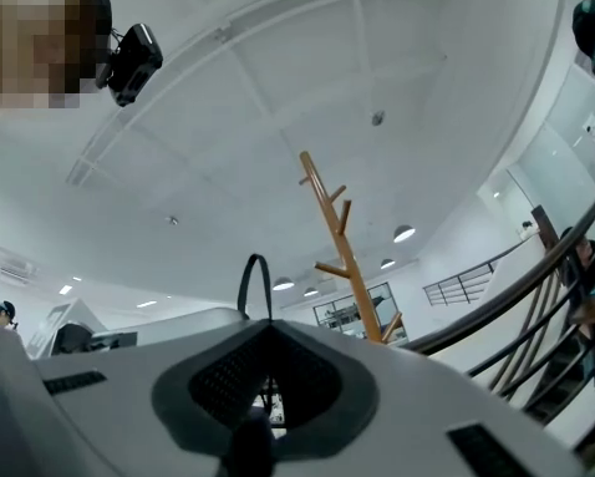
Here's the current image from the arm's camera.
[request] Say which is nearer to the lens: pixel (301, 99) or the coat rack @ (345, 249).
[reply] The coat rack @ (345, 249).
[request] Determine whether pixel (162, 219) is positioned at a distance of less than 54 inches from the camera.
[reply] No.
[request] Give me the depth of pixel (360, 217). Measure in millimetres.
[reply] 4530 millimetres.
